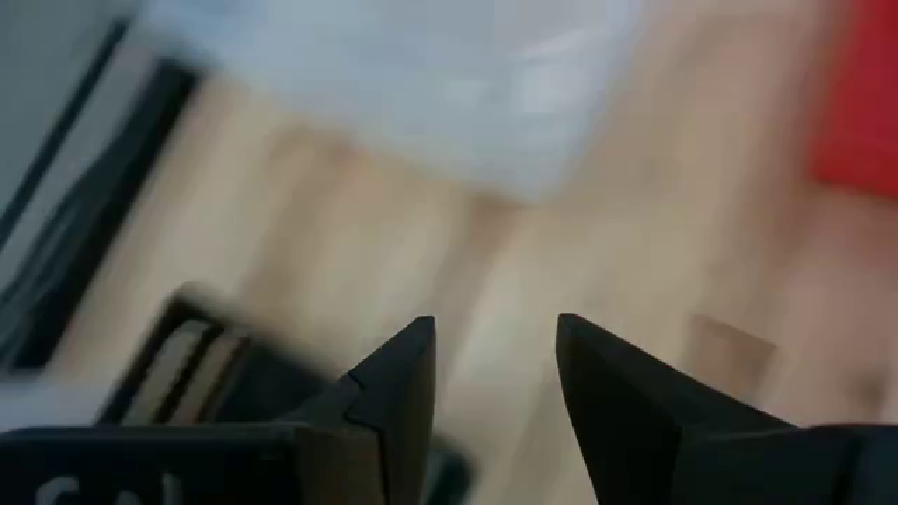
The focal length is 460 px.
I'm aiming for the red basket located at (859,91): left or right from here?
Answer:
My answer: right.
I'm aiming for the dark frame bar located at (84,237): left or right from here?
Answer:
My answer: left.
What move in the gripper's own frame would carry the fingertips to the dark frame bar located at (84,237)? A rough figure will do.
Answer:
You'd move 0.25 m to the left, 0.03 m down and 0.18 m forward.
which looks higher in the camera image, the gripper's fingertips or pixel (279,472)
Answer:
In the camera image, the gripper's fingertips appear higher than pixel (279,472).
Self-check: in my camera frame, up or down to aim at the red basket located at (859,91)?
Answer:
Direction: up.
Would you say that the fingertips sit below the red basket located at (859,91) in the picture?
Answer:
Yes.
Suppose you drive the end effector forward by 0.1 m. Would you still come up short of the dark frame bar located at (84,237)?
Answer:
Yes.
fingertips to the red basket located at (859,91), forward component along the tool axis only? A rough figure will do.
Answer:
The red basket located at (859,91): 0.14 m.
